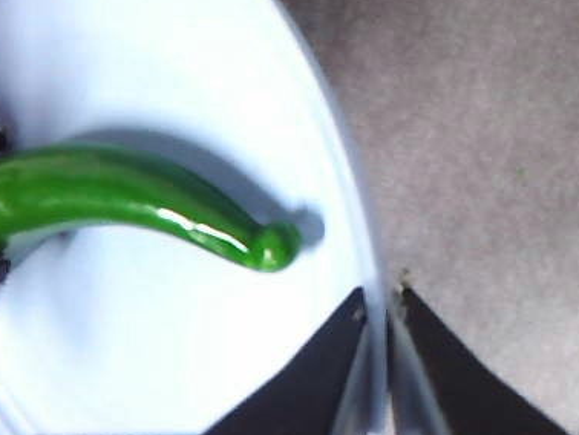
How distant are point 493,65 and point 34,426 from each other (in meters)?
0.18

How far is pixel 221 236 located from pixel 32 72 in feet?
0.24

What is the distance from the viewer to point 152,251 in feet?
0.61

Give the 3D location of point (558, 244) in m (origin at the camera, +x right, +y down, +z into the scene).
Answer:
(0.090, 0.009, 0.224)

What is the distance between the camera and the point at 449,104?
0.24m

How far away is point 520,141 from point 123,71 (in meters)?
0.13

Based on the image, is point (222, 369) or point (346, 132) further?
point (222, 369)

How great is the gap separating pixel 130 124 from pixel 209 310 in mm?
50

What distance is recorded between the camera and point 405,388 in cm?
10.6

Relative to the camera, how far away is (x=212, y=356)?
182 millimetres

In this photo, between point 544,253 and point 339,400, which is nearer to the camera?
point 339,400

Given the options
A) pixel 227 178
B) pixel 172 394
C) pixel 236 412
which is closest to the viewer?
pixel 236 412

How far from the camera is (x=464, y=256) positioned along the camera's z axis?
242 millimetres

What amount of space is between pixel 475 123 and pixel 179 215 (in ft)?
0.39

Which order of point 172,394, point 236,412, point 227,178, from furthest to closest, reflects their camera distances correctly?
point 172,394, point 227,178, point 236,412

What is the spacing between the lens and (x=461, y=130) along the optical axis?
0.24m

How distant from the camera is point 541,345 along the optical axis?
0.23 metres

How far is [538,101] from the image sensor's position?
22.1 centimetres

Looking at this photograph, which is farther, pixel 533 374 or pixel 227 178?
pixel 533 374

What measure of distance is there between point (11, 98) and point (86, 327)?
6.6 cm

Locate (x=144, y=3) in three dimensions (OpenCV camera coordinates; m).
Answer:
(-0.033, -0.049, 0.160)

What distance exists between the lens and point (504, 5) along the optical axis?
0.733 feet

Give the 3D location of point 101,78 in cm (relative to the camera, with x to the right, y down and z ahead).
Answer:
(-4.6, -3.5, 17.7)
